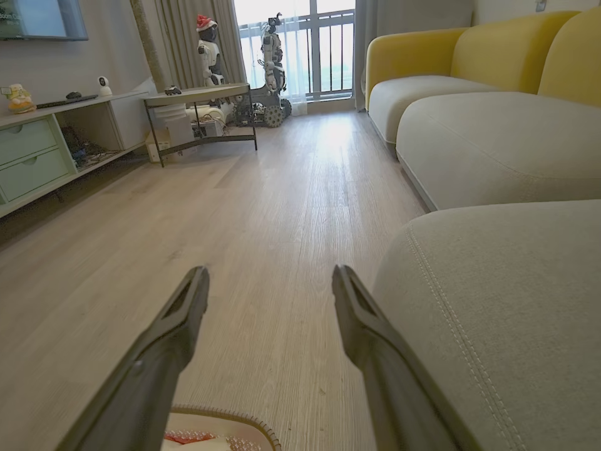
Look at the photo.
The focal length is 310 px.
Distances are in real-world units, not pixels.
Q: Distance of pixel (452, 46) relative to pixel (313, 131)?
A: 4.2 ft.
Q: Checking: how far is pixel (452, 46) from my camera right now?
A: 8.4 ft.
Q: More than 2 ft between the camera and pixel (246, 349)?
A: Yep.
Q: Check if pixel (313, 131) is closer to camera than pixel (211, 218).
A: Nope.
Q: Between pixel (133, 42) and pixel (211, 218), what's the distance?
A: 8.5 ft.
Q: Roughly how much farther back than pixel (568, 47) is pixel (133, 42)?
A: 4.9 ft.
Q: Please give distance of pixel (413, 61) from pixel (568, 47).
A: 5.0 ft.
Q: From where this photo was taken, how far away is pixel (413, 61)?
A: 8.8 ft.
